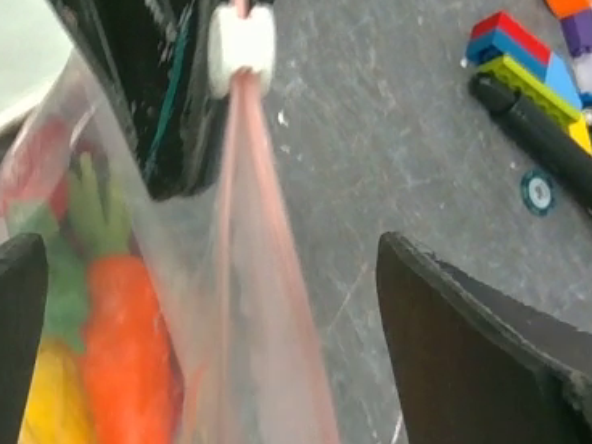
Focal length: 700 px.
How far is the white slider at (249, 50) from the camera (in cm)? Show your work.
Actual span: about 1.4 cm
Edges: (209, 50), (274, 50)
Apparent span = 274 - 209 = 65 px
Distance = focal length * actual span / apparent span = 700 * 1.4 / 65 = 15.1 cm
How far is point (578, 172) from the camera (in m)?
0.596
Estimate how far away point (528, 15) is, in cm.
66.0
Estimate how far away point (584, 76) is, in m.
0.685
